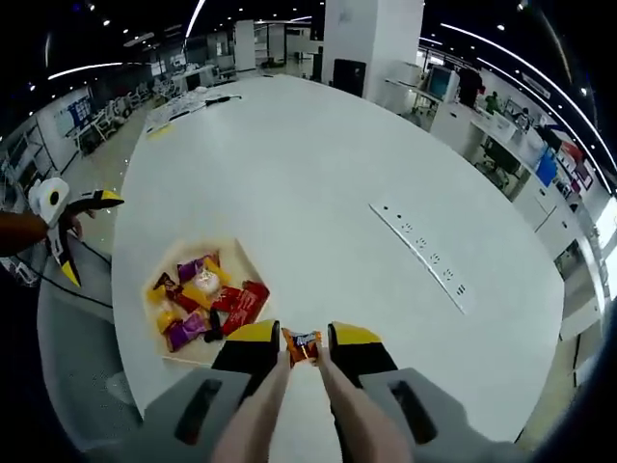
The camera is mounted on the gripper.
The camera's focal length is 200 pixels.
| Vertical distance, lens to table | 289 mm |
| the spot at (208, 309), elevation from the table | 16 mm |
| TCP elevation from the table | 154 mm |
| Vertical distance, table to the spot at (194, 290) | 29 mm |
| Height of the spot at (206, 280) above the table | 31 mm |
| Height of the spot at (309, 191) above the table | 0 mm |
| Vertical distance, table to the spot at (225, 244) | 18 mm |
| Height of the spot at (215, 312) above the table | 15 mm |
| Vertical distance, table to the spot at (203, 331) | 19 mm |
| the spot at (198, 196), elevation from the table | 0 mm |
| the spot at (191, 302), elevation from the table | 22 mm |
